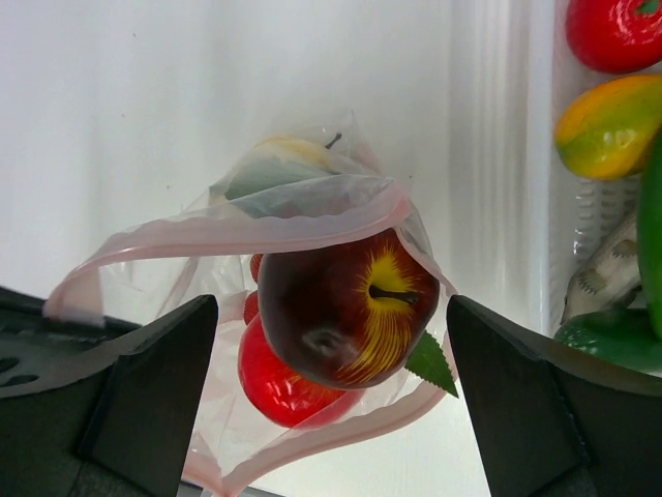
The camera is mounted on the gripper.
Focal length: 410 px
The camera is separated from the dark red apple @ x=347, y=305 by 0.159 m.
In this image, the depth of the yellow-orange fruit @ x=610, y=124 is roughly 0.254 m.
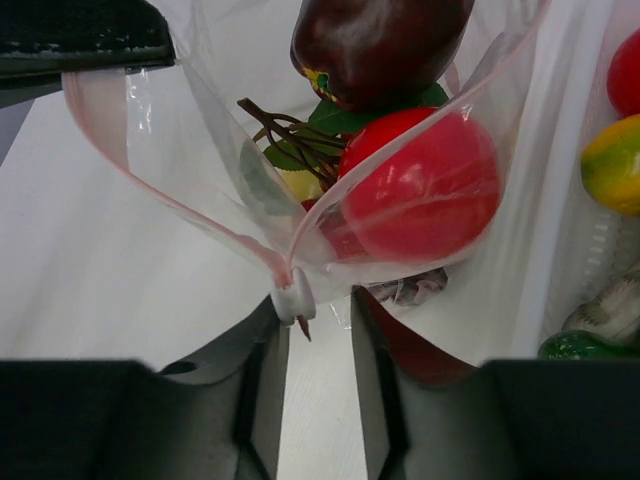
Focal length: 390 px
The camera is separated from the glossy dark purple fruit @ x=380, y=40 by 0.154 m.
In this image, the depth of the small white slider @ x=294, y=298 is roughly 0.122 m.
